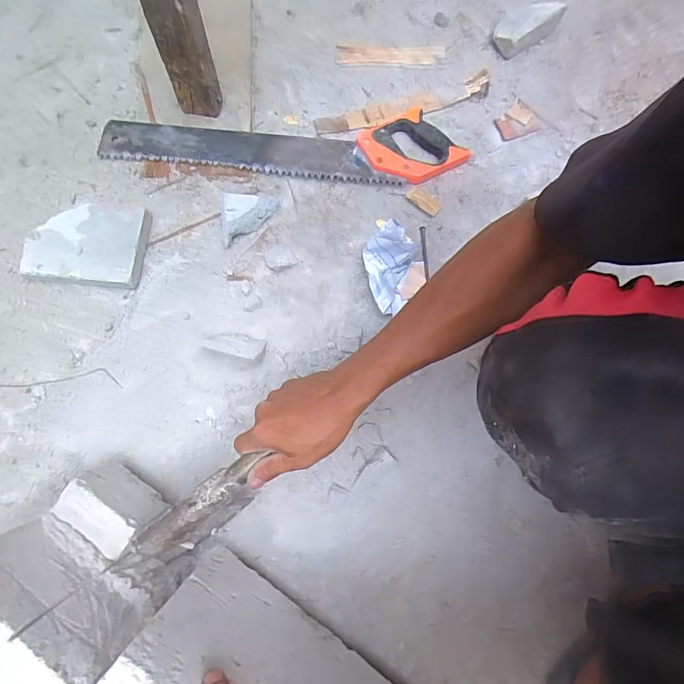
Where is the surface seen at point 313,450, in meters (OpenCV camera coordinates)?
(-0.027, 0.104, 0.417)

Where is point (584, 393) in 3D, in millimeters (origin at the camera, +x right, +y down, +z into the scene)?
(115, 24, 205)

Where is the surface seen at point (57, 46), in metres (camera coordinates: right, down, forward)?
(-0.470, -0.488, 0.713)

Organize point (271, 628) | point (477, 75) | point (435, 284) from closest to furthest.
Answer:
point (435, 284) < point (271, 628) < point (477, 75)

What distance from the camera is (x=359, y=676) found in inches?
18.47

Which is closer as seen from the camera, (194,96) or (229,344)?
(229,344)

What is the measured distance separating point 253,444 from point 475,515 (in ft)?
1.008

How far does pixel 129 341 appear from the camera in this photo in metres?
0.597

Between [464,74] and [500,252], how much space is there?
54.2 cm

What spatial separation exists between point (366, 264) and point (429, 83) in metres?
0.363

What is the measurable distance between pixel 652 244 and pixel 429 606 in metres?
0.466

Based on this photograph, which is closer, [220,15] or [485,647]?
[485,647]

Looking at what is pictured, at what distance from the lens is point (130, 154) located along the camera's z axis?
667mm

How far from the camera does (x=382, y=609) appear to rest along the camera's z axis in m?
0.524

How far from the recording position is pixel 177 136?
67.2 cm

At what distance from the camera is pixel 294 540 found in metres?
0.544

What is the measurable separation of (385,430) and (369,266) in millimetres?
231

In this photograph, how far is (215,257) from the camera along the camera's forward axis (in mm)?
629

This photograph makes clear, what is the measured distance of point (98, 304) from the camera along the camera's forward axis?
609mm

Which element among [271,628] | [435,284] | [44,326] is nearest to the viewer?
[435,284]

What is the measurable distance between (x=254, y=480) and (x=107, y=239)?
16.22 inches

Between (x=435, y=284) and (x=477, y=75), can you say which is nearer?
(x=435, y=284)

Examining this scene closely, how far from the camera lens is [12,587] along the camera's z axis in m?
0.366
